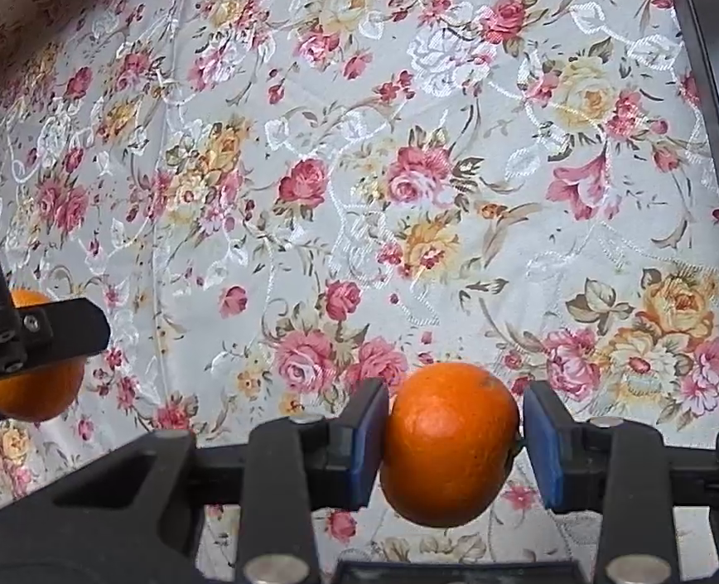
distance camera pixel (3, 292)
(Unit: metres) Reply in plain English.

About 0.123 m.

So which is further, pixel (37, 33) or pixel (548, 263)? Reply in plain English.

Pixel (37, 33) lies farther out.

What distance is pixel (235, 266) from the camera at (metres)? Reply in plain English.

It's 0.283 m away.

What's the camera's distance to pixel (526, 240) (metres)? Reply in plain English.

Somewhere near 0.227 m.

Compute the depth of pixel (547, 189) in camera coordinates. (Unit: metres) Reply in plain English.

0.226 m from the camera.

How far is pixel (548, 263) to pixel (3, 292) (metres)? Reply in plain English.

Looks like 0.181 m.

